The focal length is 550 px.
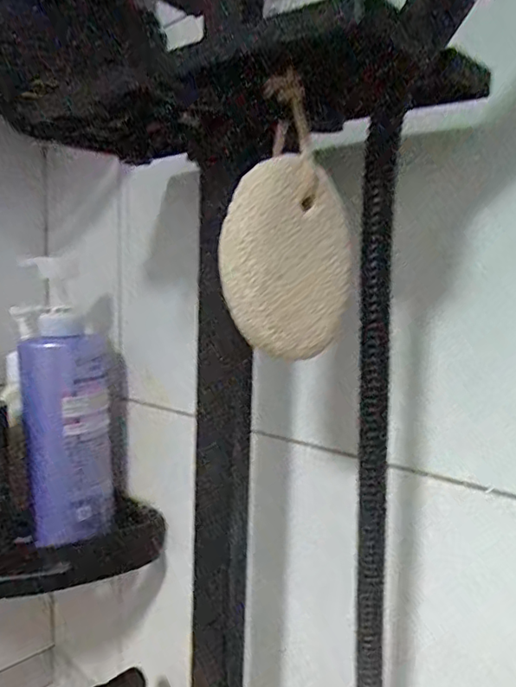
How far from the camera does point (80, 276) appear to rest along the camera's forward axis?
0.490 meters

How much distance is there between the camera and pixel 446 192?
0.275 meters

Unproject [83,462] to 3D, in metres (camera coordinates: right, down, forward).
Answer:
(-0.143, 0.097, 0.453)

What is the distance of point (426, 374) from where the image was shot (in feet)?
0.975

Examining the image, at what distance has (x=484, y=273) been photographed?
0.279 metres

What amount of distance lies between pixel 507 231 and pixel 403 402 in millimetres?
102

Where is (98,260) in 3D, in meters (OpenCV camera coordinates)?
(-0.146, -0.076, 0.505)

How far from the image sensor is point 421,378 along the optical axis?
0.978 ft

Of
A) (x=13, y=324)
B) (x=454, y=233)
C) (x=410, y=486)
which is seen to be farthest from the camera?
(x=13, y=324)

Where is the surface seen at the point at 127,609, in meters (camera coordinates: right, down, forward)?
(-0.121, 0.246, 0.513)

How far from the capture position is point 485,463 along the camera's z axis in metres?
0.290

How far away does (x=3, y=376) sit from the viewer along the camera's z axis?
0.521 meters

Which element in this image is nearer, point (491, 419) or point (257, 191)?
point (257, 191)

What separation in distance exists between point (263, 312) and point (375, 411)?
0.223 ft

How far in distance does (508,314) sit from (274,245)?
13.6cm

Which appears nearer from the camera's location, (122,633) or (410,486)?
(410,486)

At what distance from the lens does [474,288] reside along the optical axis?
282 mm

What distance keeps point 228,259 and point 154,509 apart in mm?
308

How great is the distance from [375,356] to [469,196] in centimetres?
10.0

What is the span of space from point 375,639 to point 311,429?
13.3 cm

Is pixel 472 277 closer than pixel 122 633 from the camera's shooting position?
Yes

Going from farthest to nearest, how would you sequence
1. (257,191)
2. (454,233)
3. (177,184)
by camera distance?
(177,184), (454,233), (257,191)

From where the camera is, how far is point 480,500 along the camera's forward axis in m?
0.282
